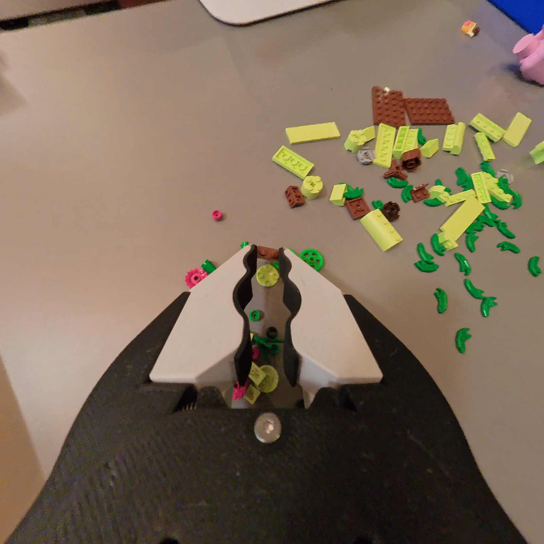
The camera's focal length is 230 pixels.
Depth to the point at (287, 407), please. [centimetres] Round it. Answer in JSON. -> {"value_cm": 14}
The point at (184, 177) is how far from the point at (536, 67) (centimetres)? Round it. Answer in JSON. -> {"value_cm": 40}
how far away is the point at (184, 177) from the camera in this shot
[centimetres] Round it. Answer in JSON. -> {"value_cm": 18}
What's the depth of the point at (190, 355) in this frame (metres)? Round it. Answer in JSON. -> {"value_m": 0.07}
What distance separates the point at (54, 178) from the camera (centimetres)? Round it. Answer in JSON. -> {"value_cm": 17}
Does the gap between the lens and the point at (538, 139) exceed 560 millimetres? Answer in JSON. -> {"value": false}
